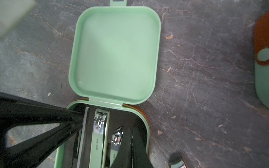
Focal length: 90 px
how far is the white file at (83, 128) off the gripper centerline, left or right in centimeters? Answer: Estimate: 6.2 cm left.
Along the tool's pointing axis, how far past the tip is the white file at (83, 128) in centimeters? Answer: I'd say 2.0 cm.
